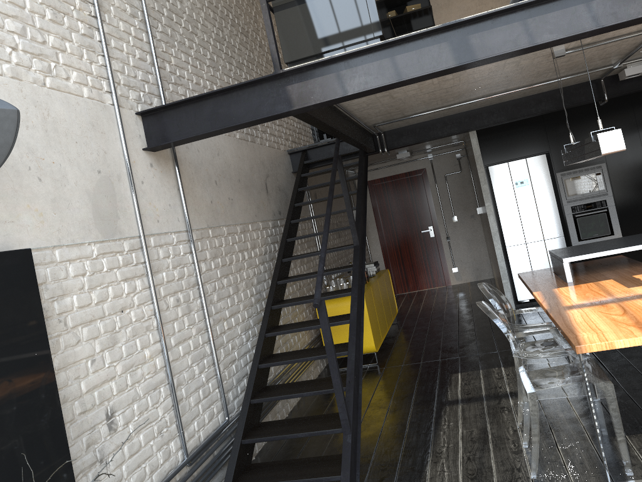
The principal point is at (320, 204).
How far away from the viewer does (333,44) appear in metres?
3.26

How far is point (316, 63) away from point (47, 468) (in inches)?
92.6

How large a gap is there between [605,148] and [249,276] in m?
2.88

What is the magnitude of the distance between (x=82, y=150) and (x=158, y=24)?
1.58 metres

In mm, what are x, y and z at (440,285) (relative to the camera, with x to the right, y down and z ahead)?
(2222, 1493, 10322)

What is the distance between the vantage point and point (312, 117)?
3.63m

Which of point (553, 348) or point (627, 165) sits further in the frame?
point (627, 165)

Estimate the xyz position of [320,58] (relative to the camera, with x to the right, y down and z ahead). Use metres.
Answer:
(-0.01, -0.87, 3.30)

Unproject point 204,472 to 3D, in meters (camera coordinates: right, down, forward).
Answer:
(-0.69, 1.59, 3.31)

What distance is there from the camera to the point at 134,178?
3.31m

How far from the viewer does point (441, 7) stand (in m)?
10.2

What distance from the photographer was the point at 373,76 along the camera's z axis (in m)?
3.18

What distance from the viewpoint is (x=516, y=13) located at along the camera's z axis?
2.99 m

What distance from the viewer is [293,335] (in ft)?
17.8

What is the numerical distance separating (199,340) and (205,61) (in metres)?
2.41

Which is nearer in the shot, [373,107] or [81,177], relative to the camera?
[81,177]

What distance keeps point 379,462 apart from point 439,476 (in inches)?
18.7

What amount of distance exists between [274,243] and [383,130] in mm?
1886

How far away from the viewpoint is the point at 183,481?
10.1ft

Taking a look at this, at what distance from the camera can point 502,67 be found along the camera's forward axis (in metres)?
4.31

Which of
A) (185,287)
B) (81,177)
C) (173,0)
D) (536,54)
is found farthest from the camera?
(173,0)

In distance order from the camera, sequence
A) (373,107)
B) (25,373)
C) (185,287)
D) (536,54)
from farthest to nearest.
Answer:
(373,107) > (536,54) > (185,287) > (25,373)

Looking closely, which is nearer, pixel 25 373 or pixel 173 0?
pixel 25 373
